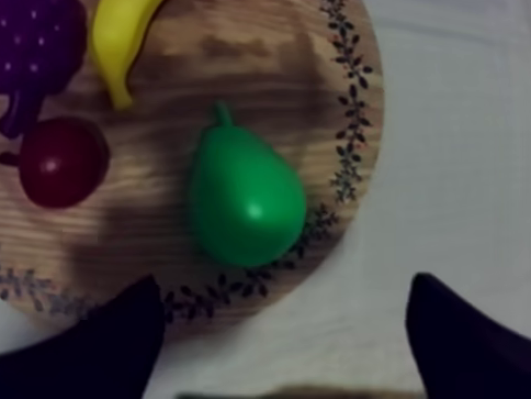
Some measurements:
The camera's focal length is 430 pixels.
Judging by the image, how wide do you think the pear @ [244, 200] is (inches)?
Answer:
2.6
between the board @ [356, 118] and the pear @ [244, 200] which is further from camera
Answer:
board
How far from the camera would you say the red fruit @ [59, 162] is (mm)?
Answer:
176
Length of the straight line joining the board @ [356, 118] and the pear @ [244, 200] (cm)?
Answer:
10.7
